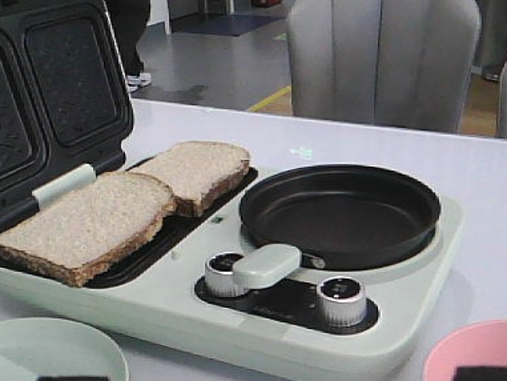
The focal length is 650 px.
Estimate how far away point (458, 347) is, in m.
0.41
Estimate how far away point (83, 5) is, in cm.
64.0
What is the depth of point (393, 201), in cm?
57.8
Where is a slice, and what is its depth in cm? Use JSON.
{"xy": [103, 221], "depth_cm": 53.2}
